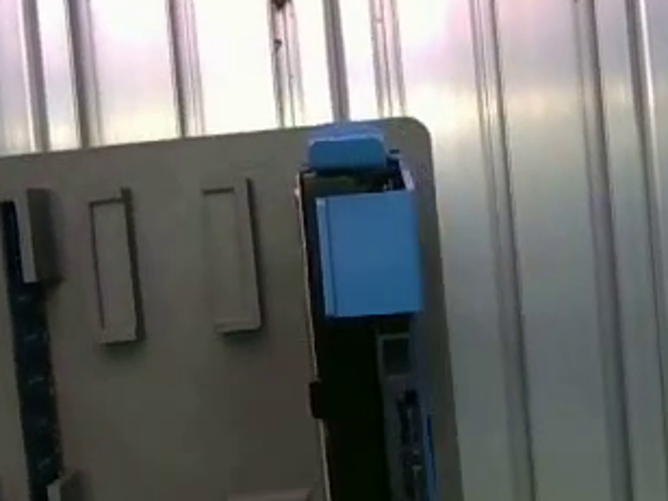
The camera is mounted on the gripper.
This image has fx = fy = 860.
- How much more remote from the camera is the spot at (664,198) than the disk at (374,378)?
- About 15.1cm
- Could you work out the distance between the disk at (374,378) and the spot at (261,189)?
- About 16.0cm
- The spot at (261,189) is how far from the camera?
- About 33.6cm
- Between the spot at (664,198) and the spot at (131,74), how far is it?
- About 21.9cm
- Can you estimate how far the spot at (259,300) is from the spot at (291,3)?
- About 12.0cm
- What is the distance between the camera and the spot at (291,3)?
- About 34.7cm
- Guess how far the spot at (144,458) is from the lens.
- About 34.2cm
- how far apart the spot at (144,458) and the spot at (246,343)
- About 6.1cm
